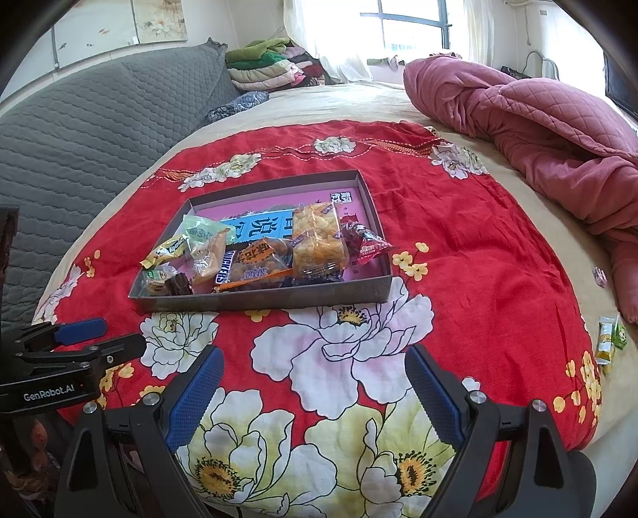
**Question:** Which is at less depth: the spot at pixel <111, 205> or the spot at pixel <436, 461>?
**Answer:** spot at pixel <436, 461>

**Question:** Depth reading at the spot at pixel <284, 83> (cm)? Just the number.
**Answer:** 138.2

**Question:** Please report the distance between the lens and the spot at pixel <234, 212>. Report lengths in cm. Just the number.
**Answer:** 37.2

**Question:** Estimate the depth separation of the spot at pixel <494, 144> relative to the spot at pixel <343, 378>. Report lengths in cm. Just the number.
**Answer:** 31.0

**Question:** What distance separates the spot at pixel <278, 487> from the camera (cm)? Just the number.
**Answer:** 12.9

